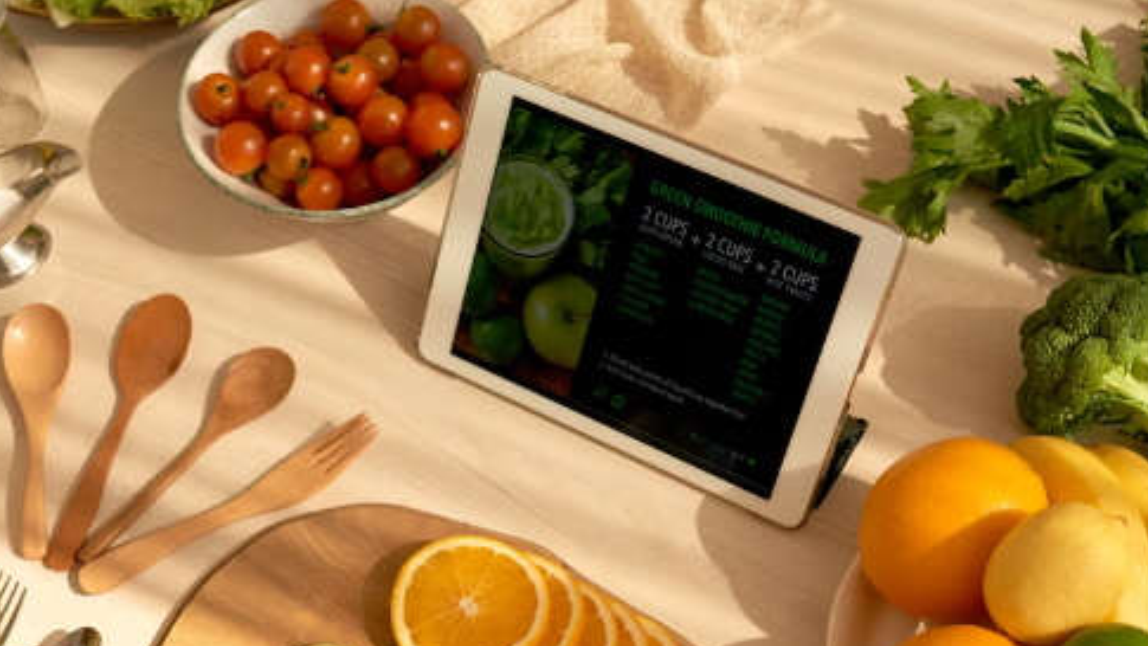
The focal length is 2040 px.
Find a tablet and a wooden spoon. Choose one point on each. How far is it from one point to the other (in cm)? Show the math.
Tablet: at (656, 296), depth ≈ 104.8 cm
Wooden spoon: at (136, 382), depth ≈ 112.3 cm
Gap across the image ≈ 28.3 cm
Depth gap = 112.3 - 104.8 = 7.5 cm
Total distance = √(gap across the image² + depth gap²) = √(28.3² + 7.5²) = 29.3 cm
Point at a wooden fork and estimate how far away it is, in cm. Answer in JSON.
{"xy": [235, 509], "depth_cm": 107.5}
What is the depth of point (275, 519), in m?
1.083
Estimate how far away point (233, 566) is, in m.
1.057
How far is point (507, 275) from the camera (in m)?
1.096
